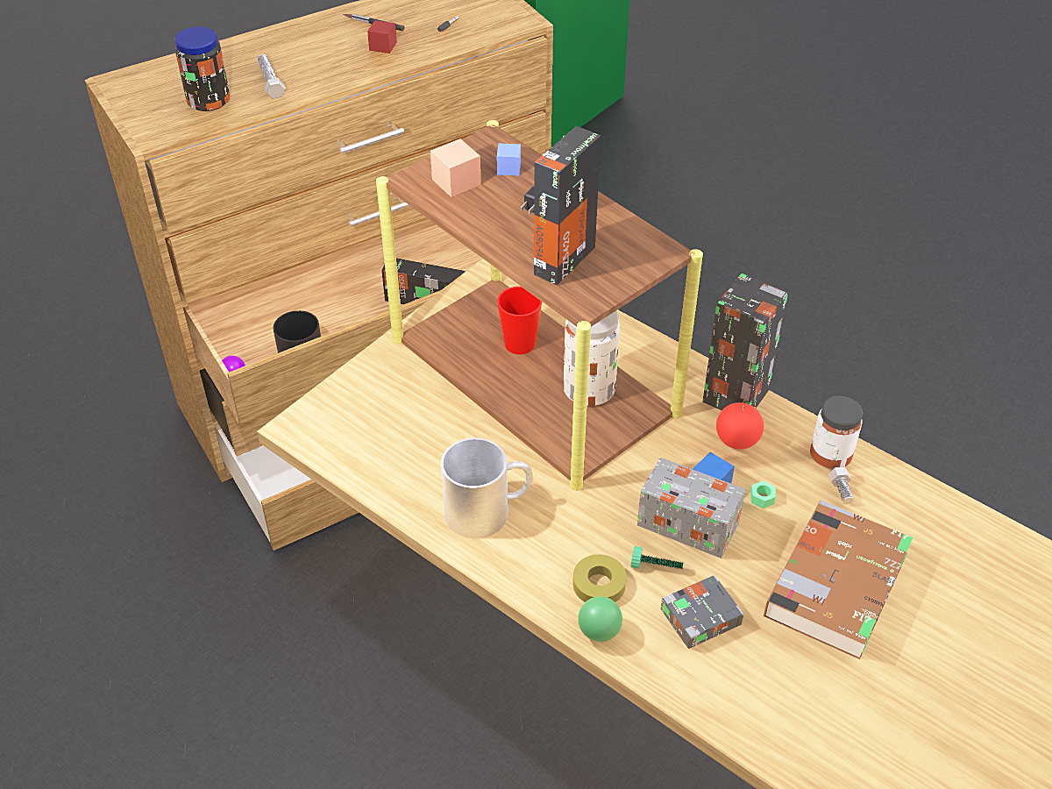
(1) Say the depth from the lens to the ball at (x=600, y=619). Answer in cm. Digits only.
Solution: 158
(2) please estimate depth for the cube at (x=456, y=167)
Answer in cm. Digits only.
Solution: 173
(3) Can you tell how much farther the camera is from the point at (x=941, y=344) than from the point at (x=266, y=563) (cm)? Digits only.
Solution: 45
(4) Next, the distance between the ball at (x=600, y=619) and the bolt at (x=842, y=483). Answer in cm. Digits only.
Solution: 43
